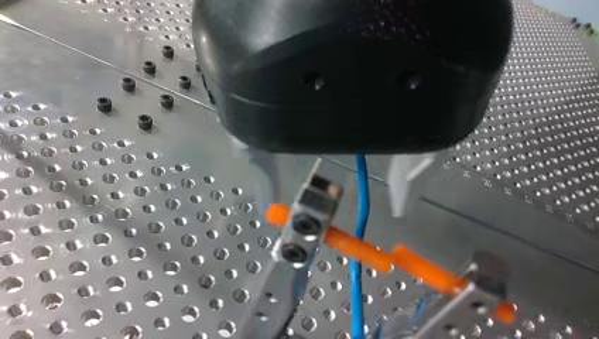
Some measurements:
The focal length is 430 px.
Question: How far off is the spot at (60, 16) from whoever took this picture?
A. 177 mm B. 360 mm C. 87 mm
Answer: B

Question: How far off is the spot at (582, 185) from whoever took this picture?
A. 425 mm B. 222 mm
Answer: A

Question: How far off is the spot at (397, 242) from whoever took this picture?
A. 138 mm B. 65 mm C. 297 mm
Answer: C

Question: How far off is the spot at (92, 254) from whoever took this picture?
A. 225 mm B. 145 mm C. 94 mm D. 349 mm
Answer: A

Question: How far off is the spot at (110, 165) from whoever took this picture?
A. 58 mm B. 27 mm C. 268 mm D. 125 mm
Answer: C

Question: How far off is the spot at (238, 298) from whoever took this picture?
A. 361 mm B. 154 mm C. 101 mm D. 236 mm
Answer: D

